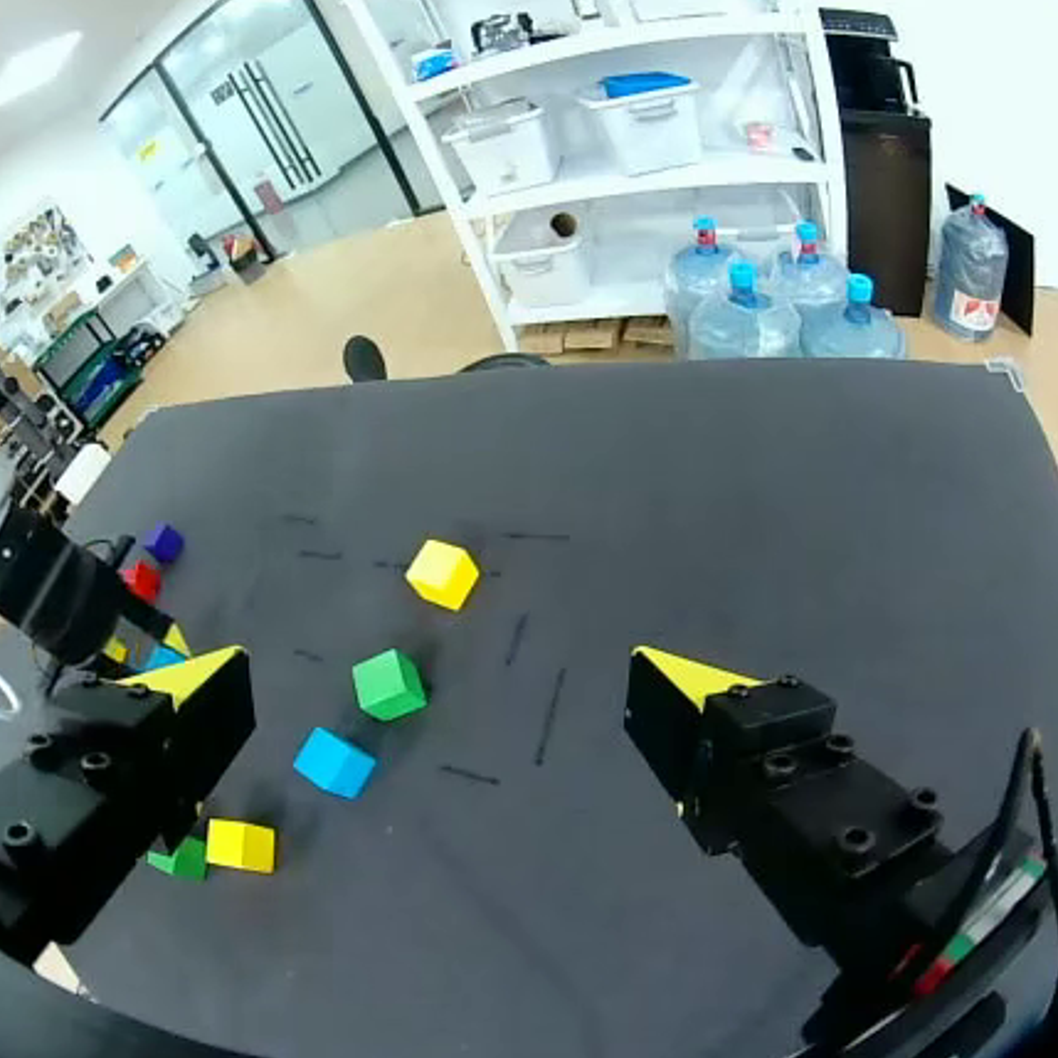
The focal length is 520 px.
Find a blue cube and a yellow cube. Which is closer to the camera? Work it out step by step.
Blue cube: pixel (339, 768), depth: about 24.8 cm
Yellow cube: pixel (445, 575), depth: about 31.3 cm
Compare the depths: 24.8 < 31.3
Answer: blue cube
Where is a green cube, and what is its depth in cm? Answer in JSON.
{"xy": [388, 686], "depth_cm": 27.4}
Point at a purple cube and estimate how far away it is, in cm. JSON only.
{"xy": [164, 541], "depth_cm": 47.8}
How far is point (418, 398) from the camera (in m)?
0.506
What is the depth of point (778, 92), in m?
1.062
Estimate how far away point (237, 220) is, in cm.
374.9
